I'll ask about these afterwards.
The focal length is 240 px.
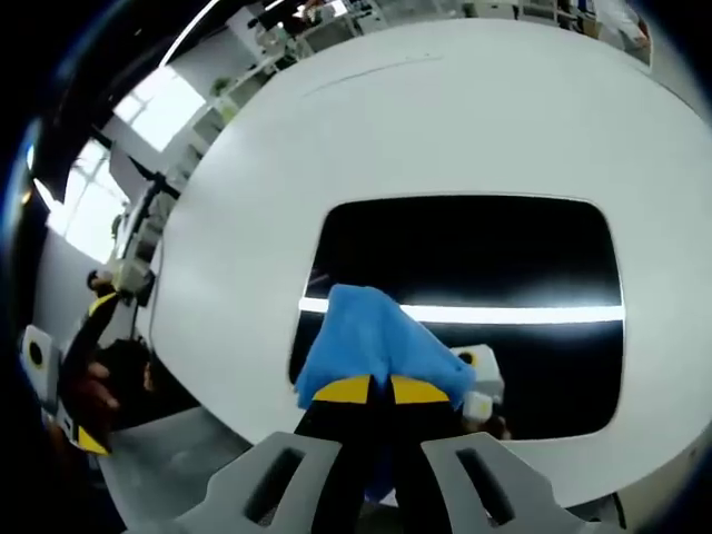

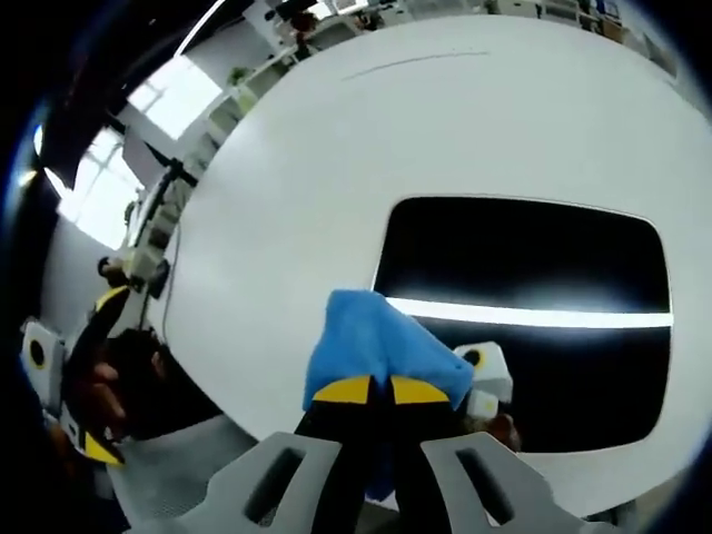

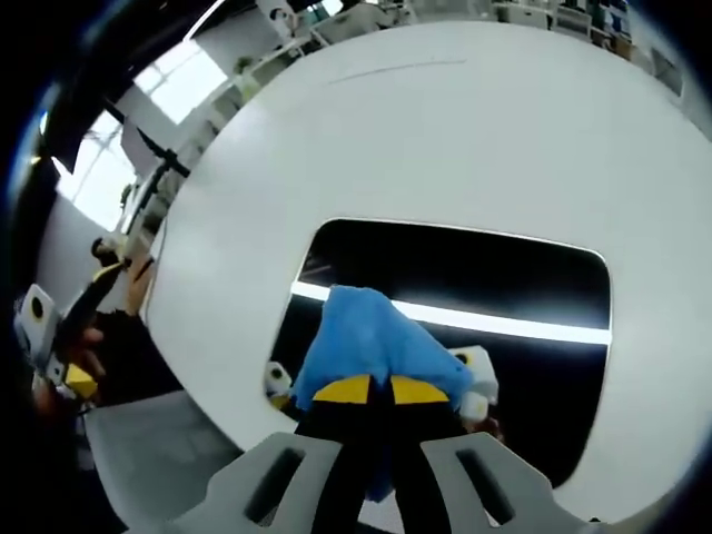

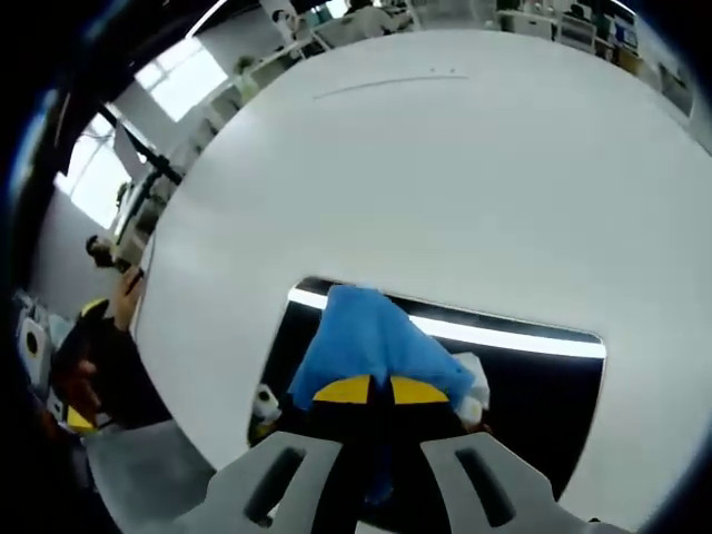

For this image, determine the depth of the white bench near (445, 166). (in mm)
around 186 mm
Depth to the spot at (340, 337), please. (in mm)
around 125 mm
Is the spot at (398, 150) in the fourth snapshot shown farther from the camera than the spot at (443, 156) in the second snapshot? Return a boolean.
true
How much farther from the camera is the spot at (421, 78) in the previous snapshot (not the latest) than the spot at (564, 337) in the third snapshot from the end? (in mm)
168 mm
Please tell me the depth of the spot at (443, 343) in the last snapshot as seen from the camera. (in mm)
around 128 mm
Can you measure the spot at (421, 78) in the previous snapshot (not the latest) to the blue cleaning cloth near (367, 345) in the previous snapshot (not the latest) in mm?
around 375 mm
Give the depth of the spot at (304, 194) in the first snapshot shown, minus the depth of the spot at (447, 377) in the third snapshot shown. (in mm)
135 mm
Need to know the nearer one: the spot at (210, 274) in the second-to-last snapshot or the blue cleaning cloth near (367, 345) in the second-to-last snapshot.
the blue cleaning cloth near (367, 345) in the second-to-last snapshot
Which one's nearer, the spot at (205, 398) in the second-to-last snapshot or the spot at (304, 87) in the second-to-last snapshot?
the spot at (205, 398) in the second-to-last snapshot
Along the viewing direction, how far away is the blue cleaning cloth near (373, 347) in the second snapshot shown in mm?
around 115 mm
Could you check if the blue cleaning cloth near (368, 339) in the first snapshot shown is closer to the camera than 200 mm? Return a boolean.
true
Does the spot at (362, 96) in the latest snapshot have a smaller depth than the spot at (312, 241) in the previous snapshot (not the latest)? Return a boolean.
false
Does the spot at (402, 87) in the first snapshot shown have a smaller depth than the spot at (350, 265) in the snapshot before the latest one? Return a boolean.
false
